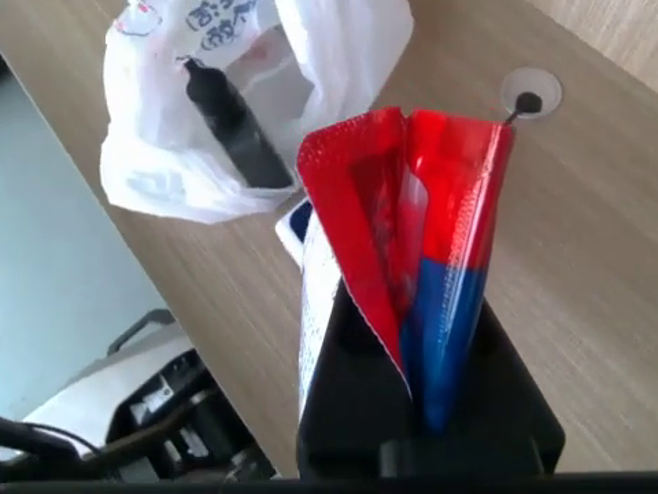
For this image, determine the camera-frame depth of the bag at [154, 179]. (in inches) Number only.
16.0

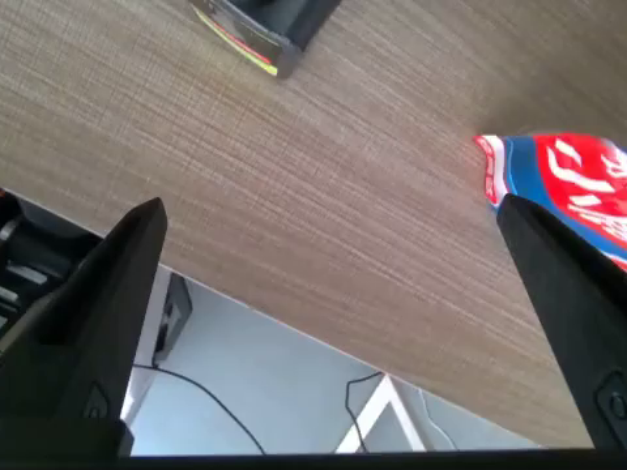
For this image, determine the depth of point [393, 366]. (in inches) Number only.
11.9

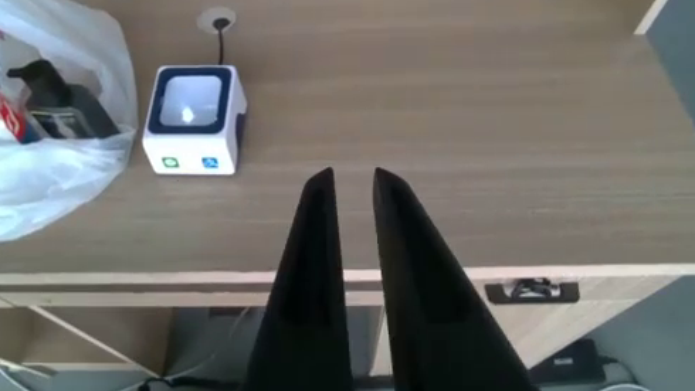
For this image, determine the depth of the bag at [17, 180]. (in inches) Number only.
17.4

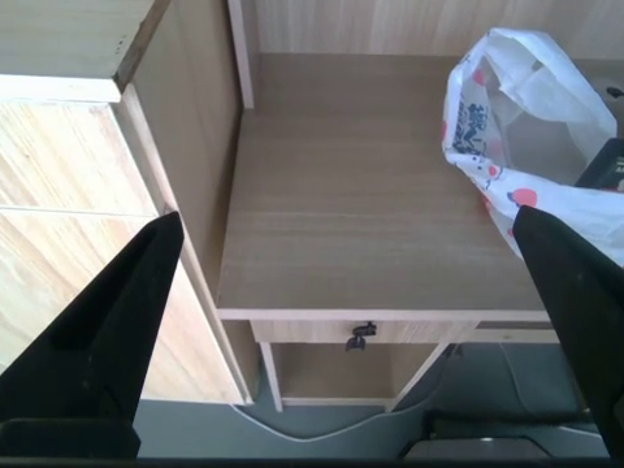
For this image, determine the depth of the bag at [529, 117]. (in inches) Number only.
25.8

